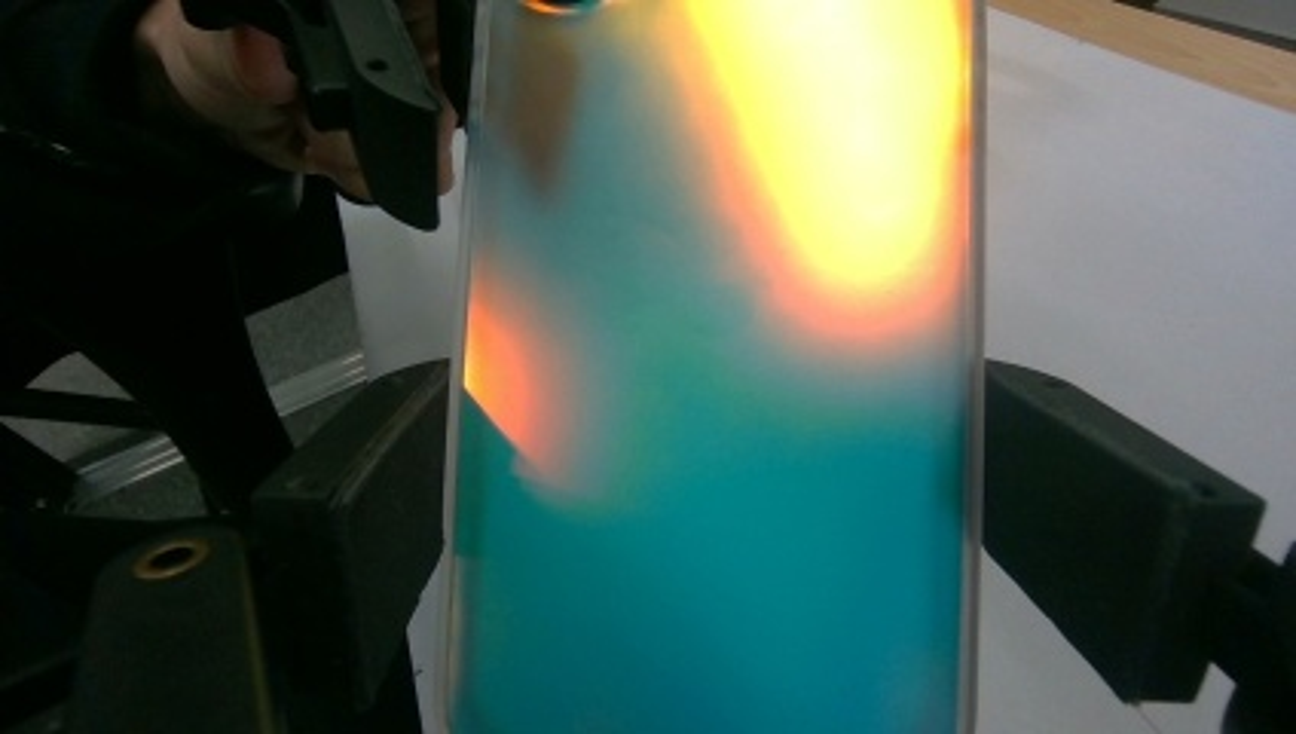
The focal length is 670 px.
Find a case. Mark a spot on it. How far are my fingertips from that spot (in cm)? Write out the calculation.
Where the fingertips would meet: pixel (699, 405), depth ≈ 11.2 cm
Case: pixel (719, 380), depth ≈ 8.2 cm
Ahead = object depth - fingertip depth = 8.2 - 11.2 = -3.0 cm
Right of the fingertips ≈ 0.0 cm
Down from the fingertips ≈ -0.5 cm
Straight-line distance = √(ahead² + right² + down²) = √((-3.0)² + 0.0² + (-0.5)²) = 3.0 cm
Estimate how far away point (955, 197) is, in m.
0.08
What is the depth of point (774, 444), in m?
0.08
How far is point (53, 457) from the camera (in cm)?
147.2
